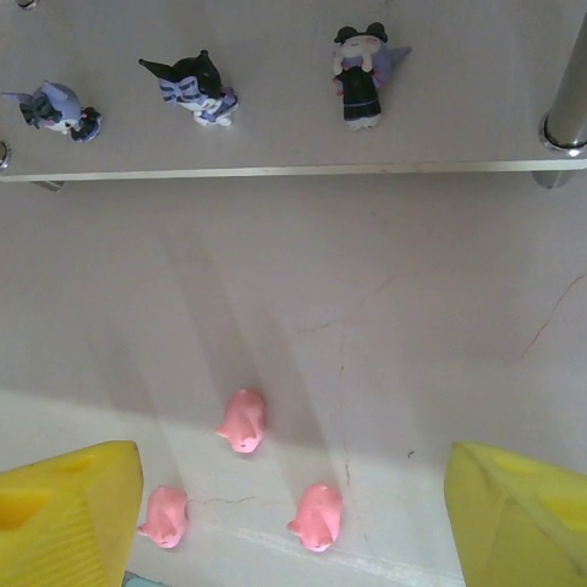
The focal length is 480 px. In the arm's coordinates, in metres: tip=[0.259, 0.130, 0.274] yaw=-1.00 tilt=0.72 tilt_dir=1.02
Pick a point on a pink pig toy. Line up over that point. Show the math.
Pink pig toy: at (318, 519)
Going straight down, the gripper lands at: (426, 400)
Error right in the image ≈ -0.072 m
Error up in the image ≈ -0.080 m
Image right, in the arm's axes = (cos(yaw), sin(yaw)) = (cos(-1.00), sin(-1.00)) = (0.540, -0.841)
Image up, in the arm's axes = (-sin(yaw), cos(yaw)) = (0.841, 0.540)
Move = error right * image right + error up * image up = -0.072 * (0.540, -0.841) + (-0.080) * (0.841, 0.540) = (-0.106, 0.017) m
Target = tip + move = (0.259, 0.130) + (-0.106, 0.017) = (0.153, 0.147) m
Distance to move = sqrt((-0.106)^2 + 0.017^2) = 0.107 m
Already lined up (within 0.02 m)? 0.107 >= 0.02, so no
